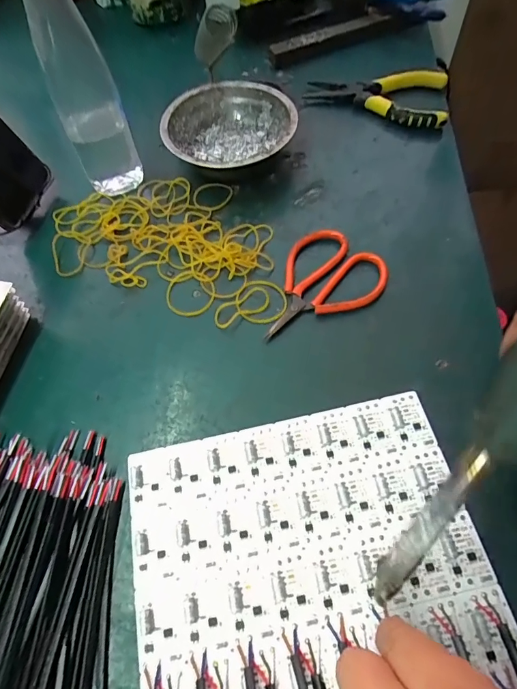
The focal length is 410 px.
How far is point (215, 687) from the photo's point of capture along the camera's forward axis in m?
0.216

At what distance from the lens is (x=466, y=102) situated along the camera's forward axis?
72.2 centimetres

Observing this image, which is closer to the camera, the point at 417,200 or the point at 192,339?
the point at 192,339

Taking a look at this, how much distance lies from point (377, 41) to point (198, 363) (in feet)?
1.411

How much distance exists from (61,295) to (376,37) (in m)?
0.440

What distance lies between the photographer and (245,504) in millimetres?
262

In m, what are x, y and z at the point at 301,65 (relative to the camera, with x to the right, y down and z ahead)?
(0.049, -0.318, 0.469)

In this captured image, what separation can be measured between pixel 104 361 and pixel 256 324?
0.396 ft

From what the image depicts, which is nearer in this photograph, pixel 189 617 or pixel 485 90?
pixel 189 617

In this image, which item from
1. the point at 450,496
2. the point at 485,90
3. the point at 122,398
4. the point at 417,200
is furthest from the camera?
the point at 485,90

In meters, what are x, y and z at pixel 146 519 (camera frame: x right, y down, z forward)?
(-0.071, 0.111, 0.260)

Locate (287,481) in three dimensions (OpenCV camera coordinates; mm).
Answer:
(19, 89, 268)

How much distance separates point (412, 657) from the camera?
0.168 m

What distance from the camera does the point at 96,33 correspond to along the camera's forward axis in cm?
60.1

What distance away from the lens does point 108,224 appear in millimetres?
381

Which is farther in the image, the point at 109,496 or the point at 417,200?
the point at 417,200

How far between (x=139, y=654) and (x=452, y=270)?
0.345 metres

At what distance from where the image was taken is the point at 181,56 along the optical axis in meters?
0.546

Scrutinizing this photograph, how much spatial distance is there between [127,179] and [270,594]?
38.3cm

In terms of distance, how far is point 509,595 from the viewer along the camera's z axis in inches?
9.13

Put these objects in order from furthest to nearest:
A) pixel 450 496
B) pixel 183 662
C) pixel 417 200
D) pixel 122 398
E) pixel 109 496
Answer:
pixel 417 200, pixel 122 398, pixel 109 496, pixel 183 662, pixel 450 496

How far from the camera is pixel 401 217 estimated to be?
370mm

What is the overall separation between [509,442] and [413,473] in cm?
9.6
